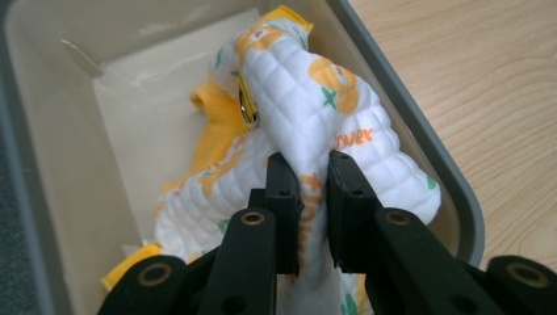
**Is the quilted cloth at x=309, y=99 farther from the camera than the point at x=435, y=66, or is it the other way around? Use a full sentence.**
Between the quilted cloth at x=309, y=99 and the point at x=435, y=66, the one lying at greater depth is the point at x=435, y=66.

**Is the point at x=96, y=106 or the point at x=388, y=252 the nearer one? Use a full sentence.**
Between the point at x=96, y=106 and the point at x=388, y=252, the one that comes first in depth is the point at x=388, y=252.

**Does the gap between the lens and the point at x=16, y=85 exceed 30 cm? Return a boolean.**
false

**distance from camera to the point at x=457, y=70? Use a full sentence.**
Along the camera's viewing axis, the point at x=457, y=70 is 25.7 cm out.

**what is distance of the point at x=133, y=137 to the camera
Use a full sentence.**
Along the camera's viewing axis, the point at x=133, y=137 is 23.0 cm out.

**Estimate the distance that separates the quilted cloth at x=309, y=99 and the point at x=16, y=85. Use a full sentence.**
The actual distance between the quilted cloth at x=309, y=99 and the point at x=16, y=85 is close to 16.5 cm.

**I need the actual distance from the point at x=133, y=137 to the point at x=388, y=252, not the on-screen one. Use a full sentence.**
A string stretched from the point at x=133, y=137 to the point at x=388, y=252 would measure 22.2 cm.

